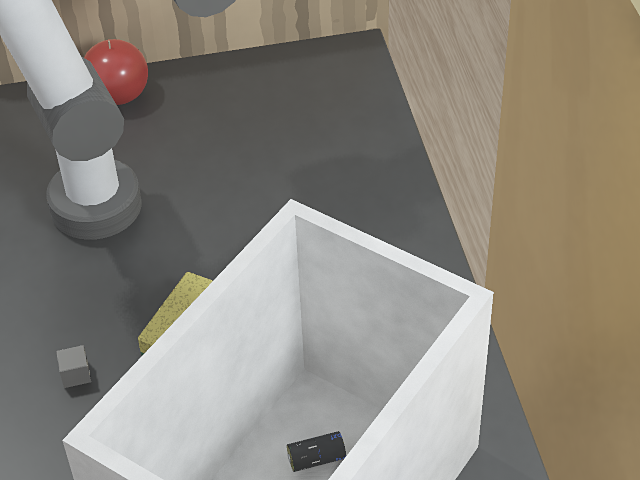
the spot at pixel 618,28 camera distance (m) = 1.36
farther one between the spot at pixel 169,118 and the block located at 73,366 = spot at pixel 169,118
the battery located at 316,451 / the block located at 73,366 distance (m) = 0.26
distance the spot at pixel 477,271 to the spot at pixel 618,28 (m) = 1.21
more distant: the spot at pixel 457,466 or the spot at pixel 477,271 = spot at pixel 477,271
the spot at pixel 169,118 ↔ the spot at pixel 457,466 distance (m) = 0.58
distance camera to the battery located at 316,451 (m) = 1.22
